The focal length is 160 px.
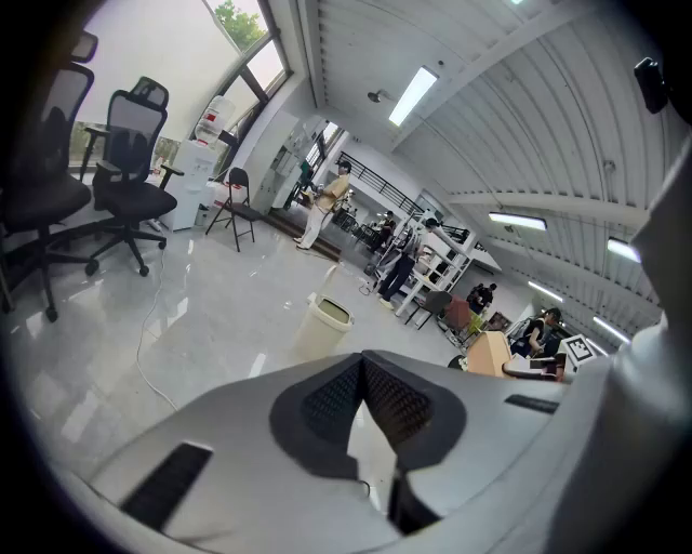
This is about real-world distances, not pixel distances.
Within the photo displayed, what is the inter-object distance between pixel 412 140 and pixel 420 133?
31.6 centimetres

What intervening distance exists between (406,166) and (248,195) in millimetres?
3313

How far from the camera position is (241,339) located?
0.814 m

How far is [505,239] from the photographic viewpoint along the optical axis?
3381 mm

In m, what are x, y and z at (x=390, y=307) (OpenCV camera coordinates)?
(0.595, 0.581, 2.660)

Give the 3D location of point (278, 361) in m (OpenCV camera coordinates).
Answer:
(-0.452, 0.524, 0.842)

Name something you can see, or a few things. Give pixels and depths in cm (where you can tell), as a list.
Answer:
- container (488, 354)
- trash bin (321, 324): 86.3 cm

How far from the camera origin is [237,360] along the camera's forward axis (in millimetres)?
690

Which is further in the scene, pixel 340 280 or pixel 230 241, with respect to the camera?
pixel 340 280

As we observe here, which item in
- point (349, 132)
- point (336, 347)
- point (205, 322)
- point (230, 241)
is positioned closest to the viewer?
point (205, 322)

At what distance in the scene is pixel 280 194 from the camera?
2.972 metres

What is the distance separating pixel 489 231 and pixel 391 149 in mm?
3348

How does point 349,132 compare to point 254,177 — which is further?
point 349,132

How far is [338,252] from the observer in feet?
11.711

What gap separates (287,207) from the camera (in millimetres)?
3868

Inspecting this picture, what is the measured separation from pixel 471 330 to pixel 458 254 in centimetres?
214.4

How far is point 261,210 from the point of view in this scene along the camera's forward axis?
261.4cm

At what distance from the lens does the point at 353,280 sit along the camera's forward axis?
2.841 metres
